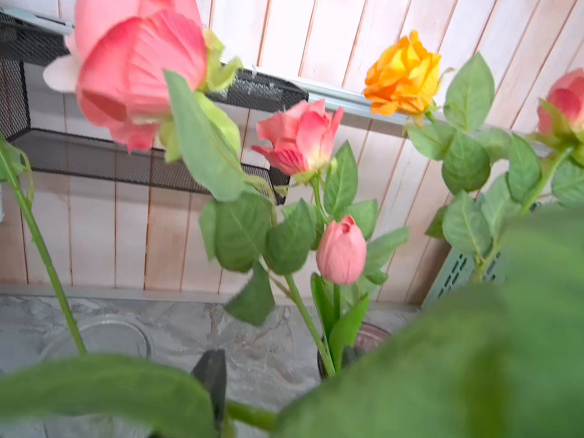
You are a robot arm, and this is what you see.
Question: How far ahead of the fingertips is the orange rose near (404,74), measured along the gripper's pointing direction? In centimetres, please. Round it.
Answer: The orange rose near (404,74) is 20 centimetres ahead.

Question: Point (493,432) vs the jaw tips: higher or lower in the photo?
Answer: Point (493,432) is lower in the photo.

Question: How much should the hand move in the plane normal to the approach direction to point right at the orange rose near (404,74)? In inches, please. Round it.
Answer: Move 4 inches to the right and 2 inches up.

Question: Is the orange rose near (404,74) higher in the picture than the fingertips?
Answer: Yes.

